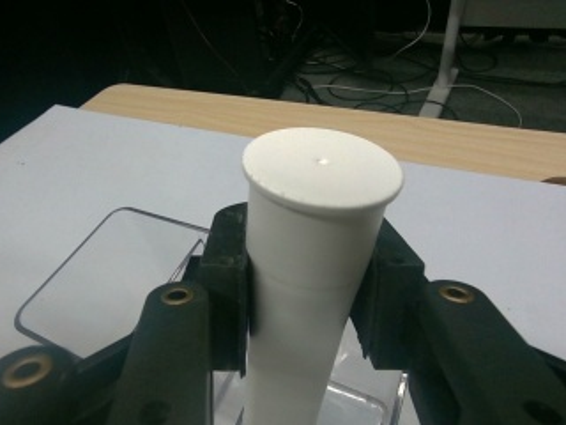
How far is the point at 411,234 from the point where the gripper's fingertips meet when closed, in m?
0.170

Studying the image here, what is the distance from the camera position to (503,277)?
232 mm

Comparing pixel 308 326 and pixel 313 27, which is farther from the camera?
pixel 313 27

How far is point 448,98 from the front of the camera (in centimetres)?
148.7

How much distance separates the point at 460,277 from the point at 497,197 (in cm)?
7.7

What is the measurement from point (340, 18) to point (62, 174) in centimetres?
152.6

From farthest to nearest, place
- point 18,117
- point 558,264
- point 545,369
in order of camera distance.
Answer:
point 18,117
point 558,264
point 545,369

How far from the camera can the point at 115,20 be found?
1196 mm

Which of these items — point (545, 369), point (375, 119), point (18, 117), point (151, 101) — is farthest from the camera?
point (18, 117)

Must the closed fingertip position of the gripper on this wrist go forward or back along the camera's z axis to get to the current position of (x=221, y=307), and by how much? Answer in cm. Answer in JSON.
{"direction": "back", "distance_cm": 3.9}

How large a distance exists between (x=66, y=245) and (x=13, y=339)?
79 mm

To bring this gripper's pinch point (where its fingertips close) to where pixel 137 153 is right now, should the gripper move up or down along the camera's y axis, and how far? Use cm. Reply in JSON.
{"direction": "up", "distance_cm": 6.5}

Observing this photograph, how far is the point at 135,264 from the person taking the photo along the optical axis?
0.537 ft

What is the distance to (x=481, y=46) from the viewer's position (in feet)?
5.665

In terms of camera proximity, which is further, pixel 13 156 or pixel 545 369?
pixel 13 156

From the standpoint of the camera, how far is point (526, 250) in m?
0.242

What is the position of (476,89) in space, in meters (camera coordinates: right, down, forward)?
(0.737, -0.469, 1.503)

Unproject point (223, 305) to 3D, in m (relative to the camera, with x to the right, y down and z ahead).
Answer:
(-0.012, 0.018, 0.074)

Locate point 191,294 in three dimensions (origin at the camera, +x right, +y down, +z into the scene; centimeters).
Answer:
(-1.6, 1.5, 6.8)

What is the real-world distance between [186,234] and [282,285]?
8.8cm

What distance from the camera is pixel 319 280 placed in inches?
2.87

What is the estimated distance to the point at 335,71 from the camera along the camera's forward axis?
1.705 meters

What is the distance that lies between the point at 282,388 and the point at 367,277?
36mm

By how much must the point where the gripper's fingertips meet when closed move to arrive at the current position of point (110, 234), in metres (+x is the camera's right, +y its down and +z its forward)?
(-0.075, 0.003, 0.045)

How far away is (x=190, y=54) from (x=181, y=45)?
0.141 feet

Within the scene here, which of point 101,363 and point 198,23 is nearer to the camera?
point 101,363

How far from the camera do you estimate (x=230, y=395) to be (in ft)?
0.659
